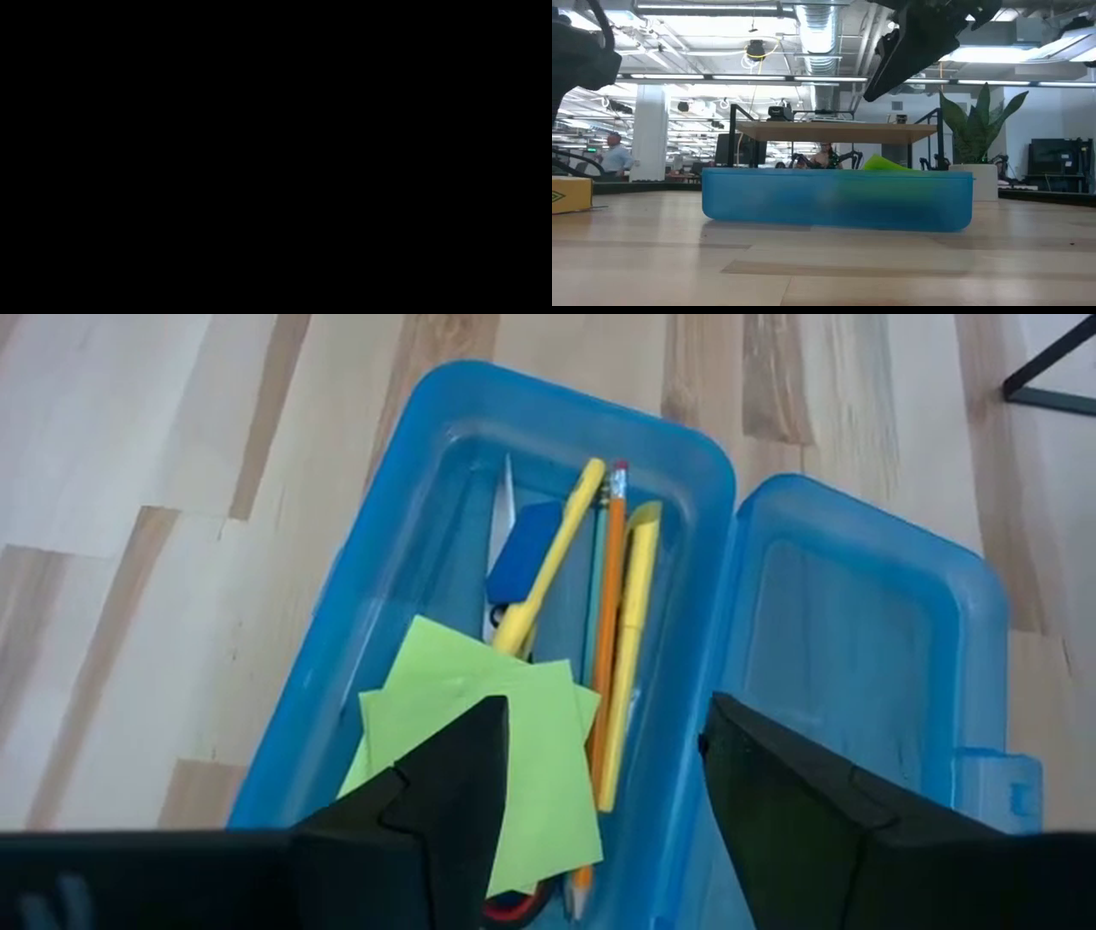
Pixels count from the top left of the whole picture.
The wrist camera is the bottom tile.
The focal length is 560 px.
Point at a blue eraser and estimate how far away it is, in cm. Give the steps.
Location: (522, 556)
Opposite edges: (504, 543), (543, 562)
Span in pixels = √((543 - 504)² + (562 - 543)²) = 43 px
Physical span ≈ 1.9 cm
Distance = focal length × physical span / span in pixels = 560 × 1.9 / 43 = 24.7 cm
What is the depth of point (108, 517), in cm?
22.9
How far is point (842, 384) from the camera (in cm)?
30.5
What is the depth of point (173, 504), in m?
0.234
